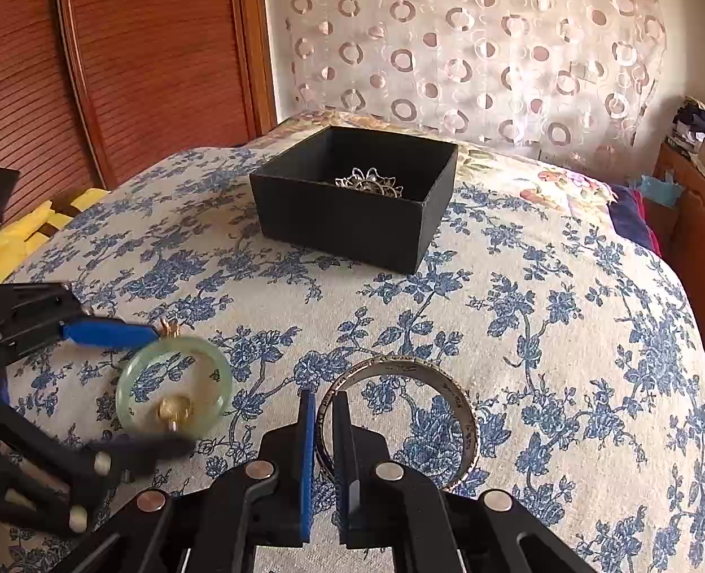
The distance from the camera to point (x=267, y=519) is 6.3 centimeters.
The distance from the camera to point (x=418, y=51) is 165.3 centimeters.
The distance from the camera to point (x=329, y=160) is 32.6 centimeters.
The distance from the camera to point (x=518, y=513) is 5.9 centimeters.
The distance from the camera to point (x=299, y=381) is 17.6 centimeters.
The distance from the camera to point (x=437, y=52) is 161.7 centimeters.
